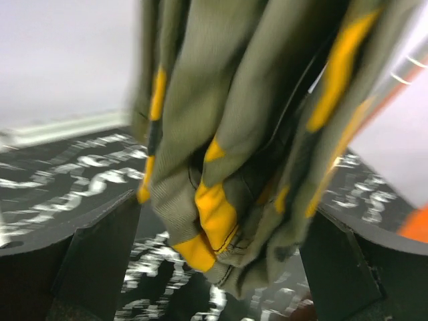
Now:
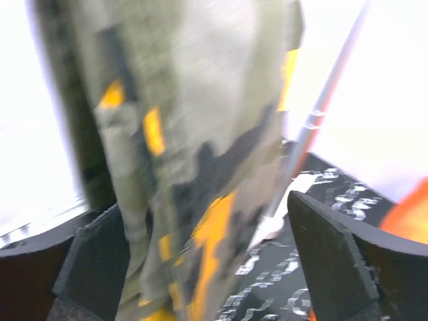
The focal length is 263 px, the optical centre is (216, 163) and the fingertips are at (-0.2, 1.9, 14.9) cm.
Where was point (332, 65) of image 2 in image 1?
out of view
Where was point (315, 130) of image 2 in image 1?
[402, 86]
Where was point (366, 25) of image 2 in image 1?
out of view
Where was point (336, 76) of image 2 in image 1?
out of view
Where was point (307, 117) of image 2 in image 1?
[402, 63]
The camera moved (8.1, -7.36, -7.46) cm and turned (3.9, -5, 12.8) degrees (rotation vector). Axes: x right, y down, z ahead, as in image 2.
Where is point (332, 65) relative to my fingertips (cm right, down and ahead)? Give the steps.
Match in image 1: out of view, so can't triangulate
Depth ≈ 31.2 cm
Right of the camera ≈ 13.9 cm
Down from the camera ≈ -11.7 cm
From the fingertips = (right, down, depth) − fingertips = (13.9, -11.7, 31.2) − (-0.2, 1.9, 14.9) = (14.1, -13.6, 16.3) cm
Between the fingers? no
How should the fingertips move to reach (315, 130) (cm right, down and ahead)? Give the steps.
Match in image 1: (402, 86)
Lens distortion: small
Without the rotation = (402, 86) rotated by (-3.9, 5, -12.8) degrees = (412, 57)
Shift in x = 412 − 315 = 97 px
Pixels from centre = 412 − 216 = 196 px
Depth = (focal length × move right − pixels from centre × move ahead) / shift = (263 × 8.1 − 196 × (-7.46)) / 97 = (2130.3 − (-1462.16)) / 97 = 3592.46 / 97 = 37.0 cm
Right of the camera ≈ 14.1 cm
Down from the camera ≈ -4.6 cm
From the fingertips = (right, down, depth) − fingertips = (14.1, -4.6, 37.0) − (-0.2, 1.9, 14.9) = (14.3, -6.5, 22.1) cm
Between the fingers? no
